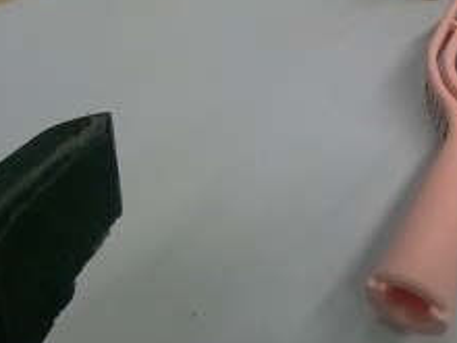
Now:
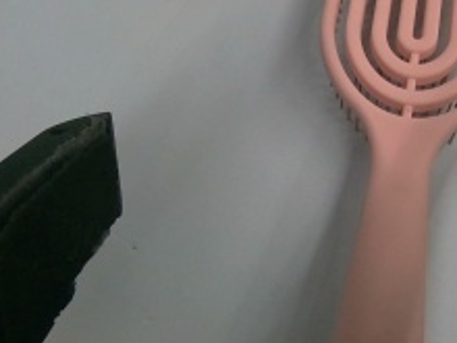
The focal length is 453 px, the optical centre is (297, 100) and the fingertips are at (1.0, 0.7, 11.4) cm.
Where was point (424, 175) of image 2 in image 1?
out of view
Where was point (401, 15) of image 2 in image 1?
out of view
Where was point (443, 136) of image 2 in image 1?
out of view
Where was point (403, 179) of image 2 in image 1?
out of view
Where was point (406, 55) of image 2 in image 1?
out of view
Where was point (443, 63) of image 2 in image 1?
out of view
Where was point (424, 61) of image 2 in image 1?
out of view
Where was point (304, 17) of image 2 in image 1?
[411, 61]
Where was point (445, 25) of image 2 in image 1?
out of view
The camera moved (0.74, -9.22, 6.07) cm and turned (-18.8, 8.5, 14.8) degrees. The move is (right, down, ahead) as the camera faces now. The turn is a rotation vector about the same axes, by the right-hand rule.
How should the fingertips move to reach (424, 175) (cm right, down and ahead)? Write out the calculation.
Same point in image 1: out of view, so can't triangulate
Estimated depth ~ 15.2 cm
Right of the camera = (x - centre x) * depth / focal length = (424 - 297) * 15.2 / 453 = 4.3 cm
Down from the camera = (y - centre y) * depth / focal length = (175 - 100) * 15.2 / 453 = 2.5 cm
From the fingertips = (right, down, depth) - fingertips = (4.3, 2.5, 15.2) - (1.0, 0.7, 11.4) = (3.3, 1.8, 3.8) cm
Between the fingers? no
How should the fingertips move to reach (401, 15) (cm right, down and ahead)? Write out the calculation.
Same point in image 1: out of view, so can't triangulate
Estimated depth ~ 17.1 cm
Right of the camera = (x - centre x) * depth / focal length = (401 - 297) * 17.1 / 453 = 3.9 cm
Down from the camera = (y - centre y) * depth / focal length = (15 - 100) * 17.1 / 453 = -3.2 cm
From the fingertips = (right, down, depth) - fingertips = (3.9, -3.2, 17.1) - (1.0, 0.7, 11.4) = (2.9, -3.9, 5.7) cm
Between the fingers? no
